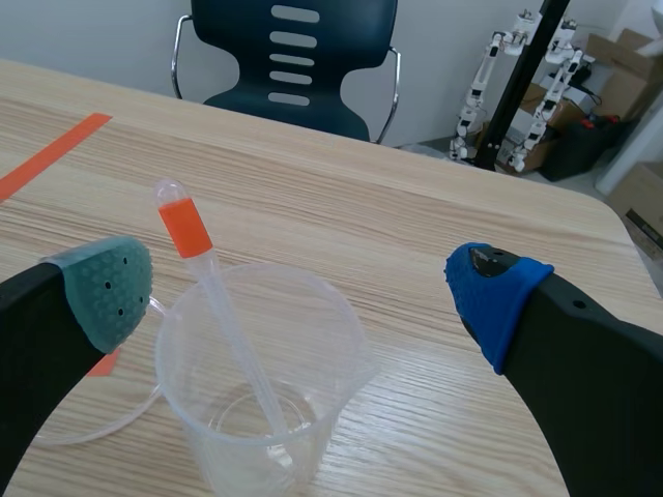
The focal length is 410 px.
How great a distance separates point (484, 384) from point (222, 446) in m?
0.186

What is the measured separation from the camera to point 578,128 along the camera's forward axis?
67.44 inches

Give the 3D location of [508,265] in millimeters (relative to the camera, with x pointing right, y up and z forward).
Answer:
(40, -4, 95)

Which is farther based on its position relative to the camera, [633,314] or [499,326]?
[633,314]

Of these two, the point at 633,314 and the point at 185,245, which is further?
the point at 633,314

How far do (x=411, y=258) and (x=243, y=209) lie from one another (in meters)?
0.144

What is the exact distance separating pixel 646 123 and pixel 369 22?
152.2 cm

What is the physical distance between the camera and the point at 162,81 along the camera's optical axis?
107.2cm

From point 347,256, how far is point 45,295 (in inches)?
9.80

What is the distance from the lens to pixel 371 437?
0.736ft

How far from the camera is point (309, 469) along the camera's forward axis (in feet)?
0.612

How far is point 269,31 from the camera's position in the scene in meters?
0.935

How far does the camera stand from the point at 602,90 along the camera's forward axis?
1810mm

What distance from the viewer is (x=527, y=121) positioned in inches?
67.32

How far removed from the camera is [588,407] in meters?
0.074

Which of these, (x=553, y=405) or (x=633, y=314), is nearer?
(x=553, y=405)

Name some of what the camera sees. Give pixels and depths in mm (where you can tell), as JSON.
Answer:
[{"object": "beaker", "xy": [254, 382]}, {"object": "dropper", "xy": [208, 281], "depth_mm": 158}]

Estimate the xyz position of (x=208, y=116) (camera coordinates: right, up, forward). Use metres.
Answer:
(-0.138, 0.139, 0.430)
